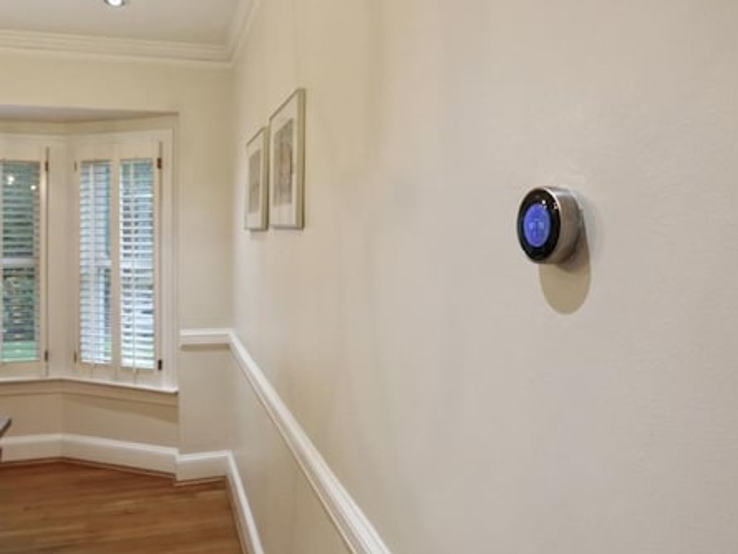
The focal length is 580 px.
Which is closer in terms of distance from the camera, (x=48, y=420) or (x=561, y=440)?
(x=561, y=440)

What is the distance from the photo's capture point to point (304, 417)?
170 cm

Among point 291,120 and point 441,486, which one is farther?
point 291,120

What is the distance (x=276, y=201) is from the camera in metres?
2.07

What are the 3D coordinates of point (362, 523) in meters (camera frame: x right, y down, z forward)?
(-0.02, 0.50, 1.19)

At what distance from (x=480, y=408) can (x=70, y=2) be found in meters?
3.00

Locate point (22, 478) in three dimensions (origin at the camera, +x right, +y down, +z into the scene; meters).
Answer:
(-2.17, 1.26, 3.56)

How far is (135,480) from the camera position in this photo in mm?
3608

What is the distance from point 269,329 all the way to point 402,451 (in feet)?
4.45

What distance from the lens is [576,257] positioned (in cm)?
60

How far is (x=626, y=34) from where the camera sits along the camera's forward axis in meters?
0.54

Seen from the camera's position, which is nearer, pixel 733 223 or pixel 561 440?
pixel 733 223

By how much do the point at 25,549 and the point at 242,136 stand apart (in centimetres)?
233

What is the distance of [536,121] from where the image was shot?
653mm

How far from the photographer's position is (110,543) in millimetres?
2881

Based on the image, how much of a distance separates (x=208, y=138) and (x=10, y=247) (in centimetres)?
152

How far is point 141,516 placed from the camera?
3162 millimetres

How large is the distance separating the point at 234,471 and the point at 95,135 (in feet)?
7.63

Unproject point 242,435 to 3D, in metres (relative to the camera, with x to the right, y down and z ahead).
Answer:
(-0.67, 0.84, 3.08)

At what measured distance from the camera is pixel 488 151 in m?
0.74

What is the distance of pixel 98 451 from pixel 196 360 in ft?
3.23

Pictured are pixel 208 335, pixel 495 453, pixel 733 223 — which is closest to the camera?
pixel 733 223

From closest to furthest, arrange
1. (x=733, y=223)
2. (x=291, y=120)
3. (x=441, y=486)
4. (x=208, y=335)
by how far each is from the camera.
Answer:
1. (x=733, y=223)
2. (x=441, y=486)
3. (x=291, y=120)
4. (x=208, y=335)
